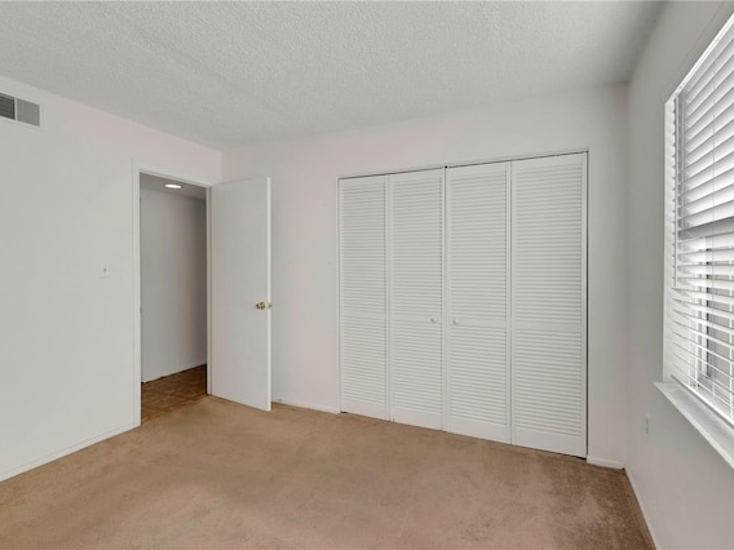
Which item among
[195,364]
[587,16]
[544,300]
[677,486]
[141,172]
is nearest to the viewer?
[677,486]

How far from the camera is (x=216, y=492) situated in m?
2.20

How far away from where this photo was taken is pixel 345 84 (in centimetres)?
245

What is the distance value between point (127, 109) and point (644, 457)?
3927 mm

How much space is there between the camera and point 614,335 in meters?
2.43

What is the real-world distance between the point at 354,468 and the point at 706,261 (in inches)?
83.2

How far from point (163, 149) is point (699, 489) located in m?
3.96

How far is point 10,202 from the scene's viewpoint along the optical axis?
2.34m

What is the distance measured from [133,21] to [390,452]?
9.37ft

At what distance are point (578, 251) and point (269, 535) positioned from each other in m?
2.43

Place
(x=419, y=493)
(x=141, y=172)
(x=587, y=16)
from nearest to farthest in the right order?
(x=587, y=16), (x=419, y=493), (x=141, y=172)

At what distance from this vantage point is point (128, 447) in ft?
9.03

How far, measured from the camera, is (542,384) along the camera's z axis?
266cm

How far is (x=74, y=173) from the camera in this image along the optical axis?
2.67 m

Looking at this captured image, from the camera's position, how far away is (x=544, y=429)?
2651mm

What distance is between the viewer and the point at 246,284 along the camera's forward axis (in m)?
3.55

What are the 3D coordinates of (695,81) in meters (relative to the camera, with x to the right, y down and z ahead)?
(1.23, -0.72, 1.44)

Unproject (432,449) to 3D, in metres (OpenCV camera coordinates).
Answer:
(0.45, 1.22, 2.69)

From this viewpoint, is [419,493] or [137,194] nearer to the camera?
[419,493]

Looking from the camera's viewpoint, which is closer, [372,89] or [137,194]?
[372,89]

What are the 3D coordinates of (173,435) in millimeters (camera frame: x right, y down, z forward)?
(-1473, 1226, 2935)

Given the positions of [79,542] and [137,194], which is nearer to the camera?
[79,542]

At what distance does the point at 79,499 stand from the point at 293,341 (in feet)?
5.97
